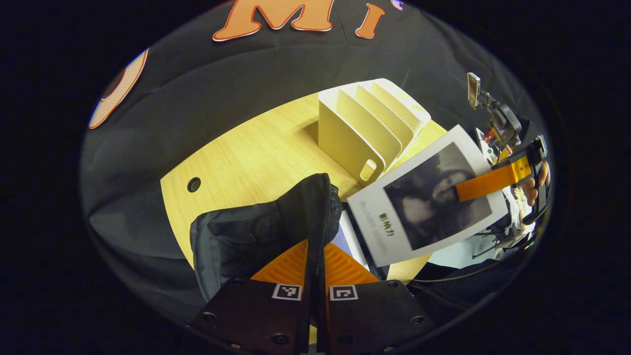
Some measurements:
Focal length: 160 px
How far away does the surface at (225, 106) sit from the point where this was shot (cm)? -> Roughly 39.9 centimeters
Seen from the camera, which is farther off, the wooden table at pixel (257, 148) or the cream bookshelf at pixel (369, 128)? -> The wooden table
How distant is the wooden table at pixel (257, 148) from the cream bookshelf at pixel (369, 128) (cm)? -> Roughly 35.6 centimeters
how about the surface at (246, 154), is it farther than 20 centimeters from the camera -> Yes
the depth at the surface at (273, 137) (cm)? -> Roughly 51.2 centimeters
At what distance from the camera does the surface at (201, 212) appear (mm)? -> Roughly 372 millimeters
